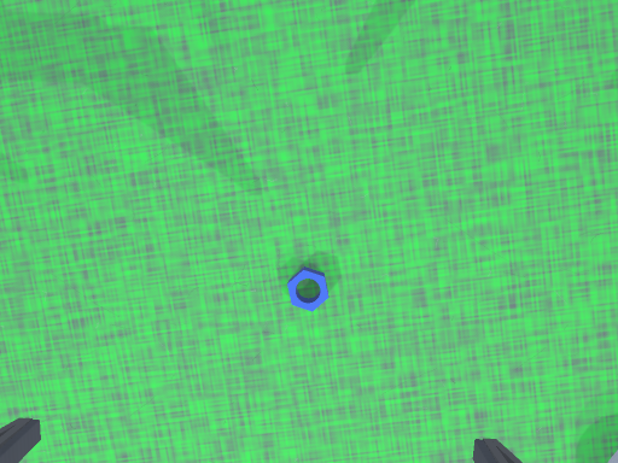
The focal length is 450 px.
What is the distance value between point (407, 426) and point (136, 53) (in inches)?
7.99

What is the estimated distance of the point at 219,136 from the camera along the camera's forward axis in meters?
0.193

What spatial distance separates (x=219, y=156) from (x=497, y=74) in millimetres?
123

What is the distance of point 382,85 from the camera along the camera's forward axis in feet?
0.620

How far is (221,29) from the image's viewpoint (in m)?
0.189

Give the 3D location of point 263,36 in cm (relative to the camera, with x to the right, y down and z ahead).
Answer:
(-1.9, -8.2, 18.9)

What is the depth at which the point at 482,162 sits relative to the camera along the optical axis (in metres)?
0.191

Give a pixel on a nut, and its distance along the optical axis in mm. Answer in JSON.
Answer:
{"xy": [308, 302], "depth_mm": 193}

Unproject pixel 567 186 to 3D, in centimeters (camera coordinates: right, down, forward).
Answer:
(11.0, -1.9, 19.0)

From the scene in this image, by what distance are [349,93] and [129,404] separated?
0.172 m

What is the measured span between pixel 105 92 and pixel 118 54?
0.055 ft

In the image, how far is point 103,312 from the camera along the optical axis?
0.203 m

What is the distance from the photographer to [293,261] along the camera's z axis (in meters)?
0.198

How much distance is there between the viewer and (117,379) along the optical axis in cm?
20.6

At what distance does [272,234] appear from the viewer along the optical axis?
197mm
